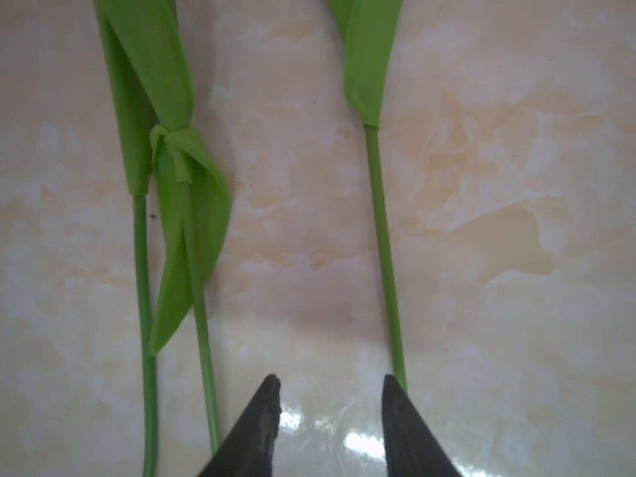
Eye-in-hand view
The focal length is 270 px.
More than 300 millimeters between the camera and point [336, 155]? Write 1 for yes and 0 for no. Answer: 0
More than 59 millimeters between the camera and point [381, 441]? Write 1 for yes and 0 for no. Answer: 1
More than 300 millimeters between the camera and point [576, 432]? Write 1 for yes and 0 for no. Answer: 0
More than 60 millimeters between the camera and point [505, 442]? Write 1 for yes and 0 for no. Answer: 1
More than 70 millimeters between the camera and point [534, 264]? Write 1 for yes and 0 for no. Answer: 1
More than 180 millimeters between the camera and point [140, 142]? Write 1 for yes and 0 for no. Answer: 0
